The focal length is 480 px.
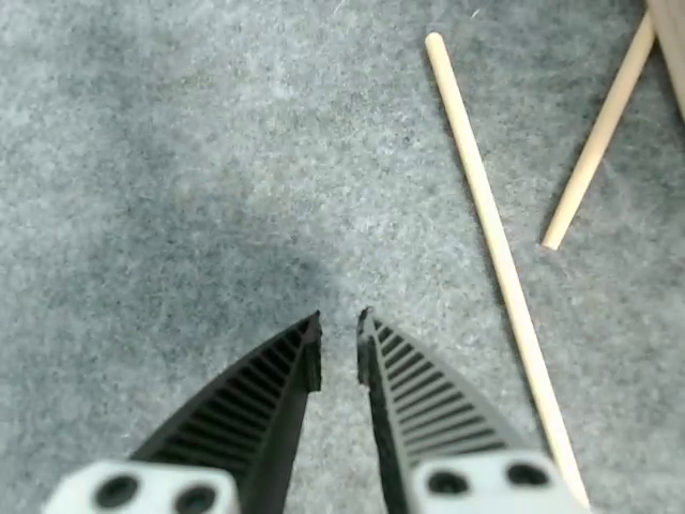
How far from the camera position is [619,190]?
140mm

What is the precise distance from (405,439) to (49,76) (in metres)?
0.176

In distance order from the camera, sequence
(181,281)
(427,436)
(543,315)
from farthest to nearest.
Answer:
(181,281)
(543,315)
(427,436)

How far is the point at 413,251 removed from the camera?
0.486 feet

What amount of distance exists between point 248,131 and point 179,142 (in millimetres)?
25

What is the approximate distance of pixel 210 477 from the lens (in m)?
0.074

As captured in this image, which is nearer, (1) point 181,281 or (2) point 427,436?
(2) point 427,436

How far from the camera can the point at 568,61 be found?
0.474ft

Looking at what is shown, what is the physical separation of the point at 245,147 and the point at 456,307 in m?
0.085

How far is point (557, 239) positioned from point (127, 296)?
0.453 feet

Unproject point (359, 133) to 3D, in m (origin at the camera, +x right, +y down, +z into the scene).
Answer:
(0.006, -0.039, 0.154)

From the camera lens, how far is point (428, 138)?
0.150 m

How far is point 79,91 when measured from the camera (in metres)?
0.172

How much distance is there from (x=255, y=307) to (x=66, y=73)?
0.110 m

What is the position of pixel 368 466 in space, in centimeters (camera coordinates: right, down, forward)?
(0.8, 6.3, 14.6)

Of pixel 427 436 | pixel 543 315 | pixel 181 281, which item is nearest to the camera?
pixel 427 436

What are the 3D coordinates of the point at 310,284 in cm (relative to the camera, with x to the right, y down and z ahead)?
(-1.0, 0.9, 15.3)

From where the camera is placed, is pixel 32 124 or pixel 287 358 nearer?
pixel 287 358

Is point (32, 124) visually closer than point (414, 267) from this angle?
No

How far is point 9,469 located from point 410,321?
0.148m

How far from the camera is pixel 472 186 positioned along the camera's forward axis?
0.481 ft

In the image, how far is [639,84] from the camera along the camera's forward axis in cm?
14.1

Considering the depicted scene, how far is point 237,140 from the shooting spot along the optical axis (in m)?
0.161
